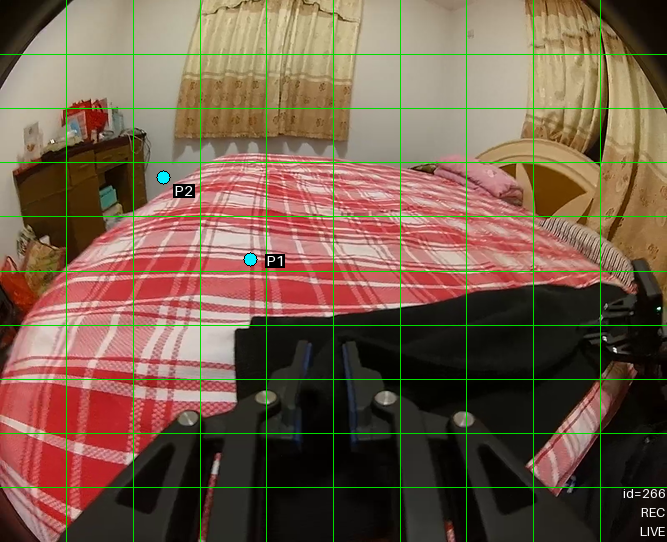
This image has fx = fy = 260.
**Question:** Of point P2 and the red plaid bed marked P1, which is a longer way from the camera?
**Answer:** point P2

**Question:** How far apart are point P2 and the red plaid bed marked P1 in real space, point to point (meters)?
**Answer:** 2.32

